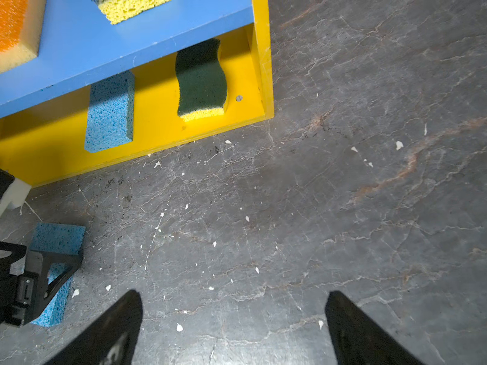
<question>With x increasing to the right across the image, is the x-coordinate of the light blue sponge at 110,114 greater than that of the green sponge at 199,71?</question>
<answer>no</answer>
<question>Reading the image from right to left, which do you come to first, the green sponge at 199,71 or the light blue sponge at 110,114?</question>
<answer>the green sponge</answer>
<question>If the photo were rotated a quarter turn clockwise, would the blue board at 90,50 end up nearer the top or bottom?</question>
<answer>top</answer>
